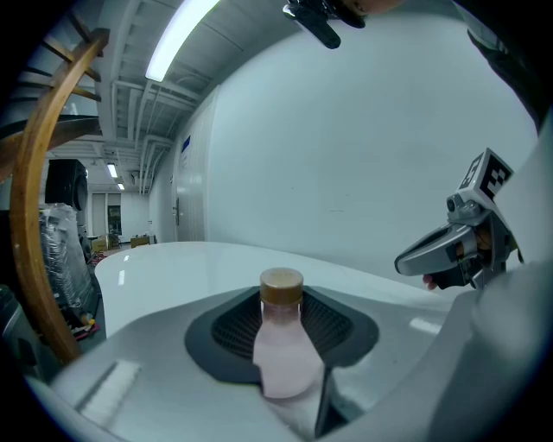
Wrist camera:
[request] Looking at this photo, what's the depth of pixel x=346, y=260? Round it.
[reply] 15 in.
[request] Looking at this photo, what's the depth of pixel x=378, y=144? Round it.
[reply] 12 in.
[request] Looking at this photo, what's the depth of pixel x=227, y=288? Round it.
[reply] 10 in.
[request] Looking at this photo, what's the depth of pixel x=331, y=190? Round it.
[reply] 16 in.
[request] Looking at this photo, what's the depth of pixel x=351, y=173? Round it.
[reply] 14 in.
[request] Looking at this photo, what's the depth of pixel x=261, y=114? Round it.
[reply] 21 in.
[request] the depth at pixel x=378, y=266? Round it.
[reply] 13 in.
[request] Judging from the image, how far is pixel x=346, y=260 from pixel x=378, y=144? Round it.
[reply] 15 in.
